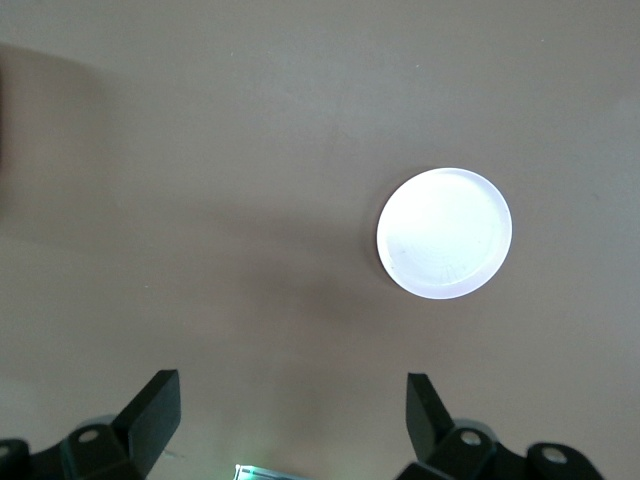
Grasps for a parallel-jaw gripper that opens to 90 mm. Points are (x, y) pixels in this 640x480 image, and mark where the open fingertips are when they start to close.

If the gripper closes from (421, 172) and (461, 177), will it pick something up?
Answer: No

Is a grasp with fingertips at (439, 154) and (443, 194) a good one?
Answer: Yes

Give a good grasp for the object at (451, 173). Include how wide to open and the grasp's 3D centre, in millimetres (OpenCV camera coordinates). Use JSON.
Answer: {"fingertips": [[470, 201], [491, 175]], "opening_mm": 44, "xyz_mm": [218, -73, 530]}

